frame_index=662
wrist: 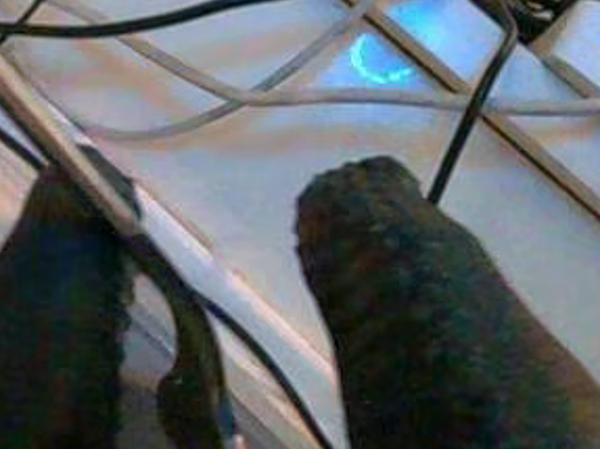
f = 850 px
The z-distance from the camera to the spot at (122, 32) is 0.417 m.
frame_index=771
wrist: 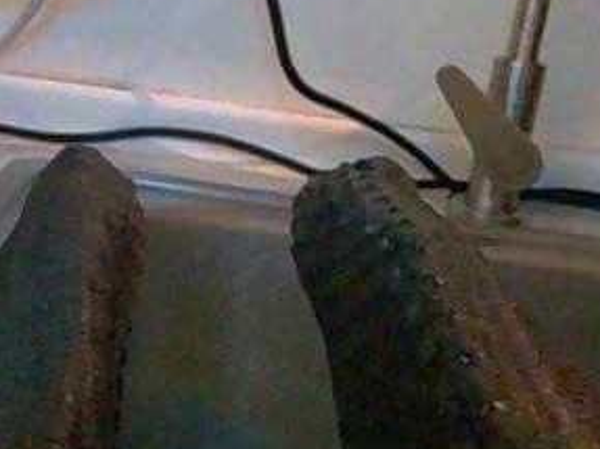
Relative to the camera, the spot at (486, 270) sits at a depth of 0.081 m.
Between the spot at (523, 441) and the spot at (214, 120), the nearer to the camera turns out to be the spot at (523, 441).
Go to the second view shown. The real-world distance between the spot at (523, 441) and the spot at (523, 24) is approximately 0.420 m.
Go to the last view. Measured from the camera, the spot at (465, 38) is 0.509 m away.
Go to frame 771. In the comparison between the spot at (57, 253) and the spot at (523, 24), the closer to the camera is the spot at (57, 253).
